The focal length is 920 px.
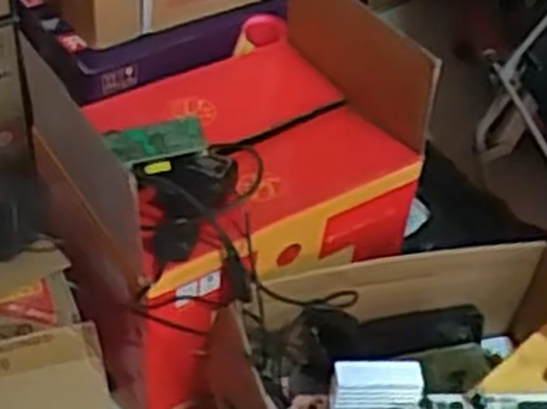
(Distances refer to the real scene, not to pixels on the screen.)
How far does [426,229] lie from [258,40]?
0.393m

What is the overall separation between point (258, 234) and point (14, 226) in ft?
0.863

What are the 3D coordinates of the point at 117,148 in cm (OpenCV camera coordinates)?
(-16.7, -6.0, 97.0)

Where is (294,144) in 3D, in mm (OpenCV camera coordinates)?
(25, -74, 1119)

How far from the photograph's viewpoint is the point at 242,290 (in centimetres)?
101.3

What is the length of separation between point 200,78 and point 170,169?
0.230 meters

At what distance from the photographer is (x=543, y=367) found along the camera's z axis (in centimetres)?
56.4

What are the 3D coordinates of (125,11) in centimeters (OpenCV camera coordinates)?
(-18.0, -23.4, 109.7)

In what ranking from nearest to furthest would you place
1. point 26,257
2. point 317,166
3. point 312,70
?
1. point 26,257
2. point 317,166
3. point 312,70

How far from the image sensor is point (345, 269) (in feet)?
3.551

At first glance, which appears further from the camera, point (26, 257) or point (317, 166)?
point (317, 166)

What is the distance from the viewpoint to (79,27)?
1148mm

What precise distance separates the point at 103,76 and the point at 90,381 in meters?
0.456

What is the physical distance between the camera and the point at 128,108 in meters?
1.121

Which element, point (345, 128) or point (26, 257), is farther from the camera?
point (345, 128)

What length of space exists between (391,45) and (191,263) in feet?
1.166

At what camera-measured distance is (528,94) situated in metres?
1.349

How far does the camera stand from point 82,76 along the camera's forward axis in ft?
3.610

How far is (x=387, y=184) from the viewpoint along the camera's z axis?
43.23 inches

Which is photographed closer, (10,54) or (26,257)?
(26,257)

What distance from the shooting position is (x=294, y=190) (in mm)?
1055

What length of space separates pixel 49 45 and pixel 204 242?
0.355m

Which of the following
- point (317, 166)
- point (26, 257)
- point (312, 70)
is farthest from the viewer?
point (312, 70)
